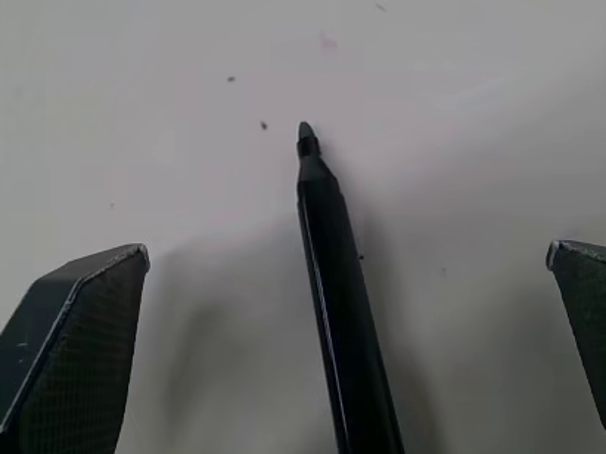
Could you estimate how far the spot at (347, 159) is from the camera? [mm] Tell me briefly.
Answer:
Around 130 millimetres.
Can you tell how far the spot at (283, 437) is from the camera? [mm] Tell me briefly.
Answer:
100 millimetres.
What distance is the marker near (347, 341) from the camera at? [mm] Answer in a sentence.
Answer:
Its depth is about 94 millimetres.
